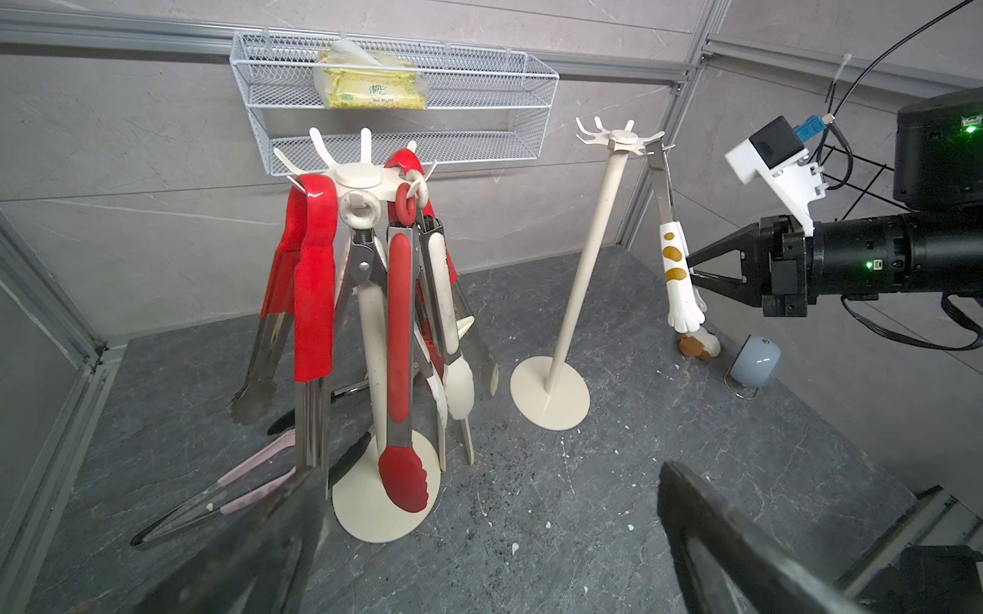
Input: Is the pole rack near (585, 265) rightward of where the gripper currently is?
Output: Yes
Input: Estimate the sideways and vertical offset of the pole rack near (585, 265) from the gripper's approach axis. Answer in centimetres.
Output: Right by 11.6 cm, then down by 7.2 cm.
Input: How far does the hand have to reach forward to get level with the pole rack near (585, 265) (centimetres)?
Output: About 32.3 cm.
